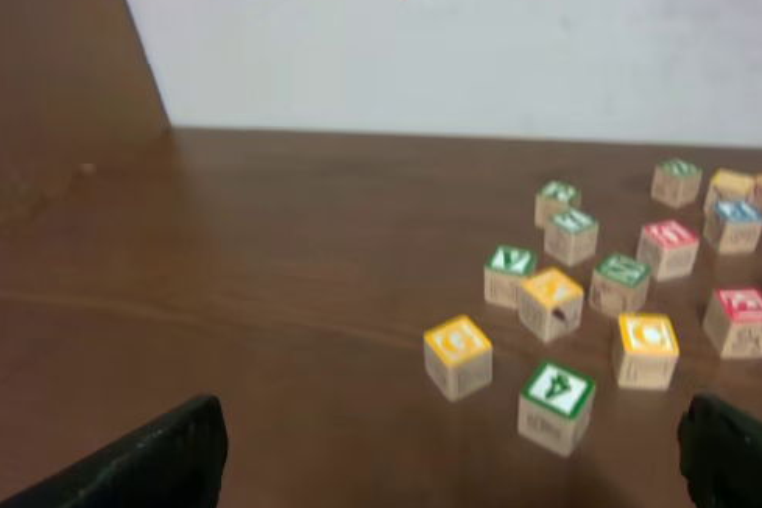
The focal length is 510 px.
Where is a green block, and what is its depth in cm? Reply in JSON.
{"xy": [558, 390], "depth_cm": 25.9}
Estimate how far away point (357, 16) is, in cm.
57.1
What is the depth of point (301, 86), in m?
0.63
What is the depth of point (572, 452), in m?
0.26
